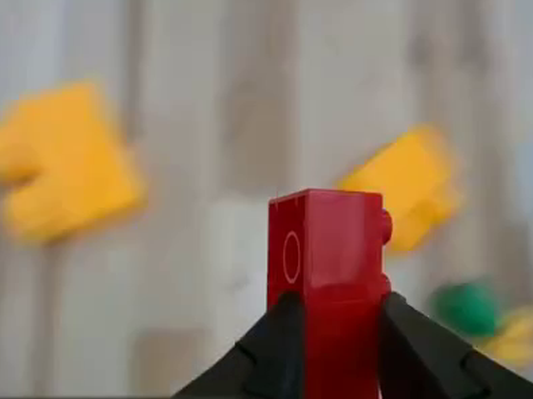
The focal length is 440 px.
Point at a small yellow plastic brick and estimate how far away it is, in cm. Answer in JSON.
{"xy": [51, 148], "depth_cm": 19.3}
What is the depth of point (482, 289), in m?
0.26
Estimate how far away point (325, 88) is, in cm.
28.1
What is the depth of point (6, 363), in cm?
20.0
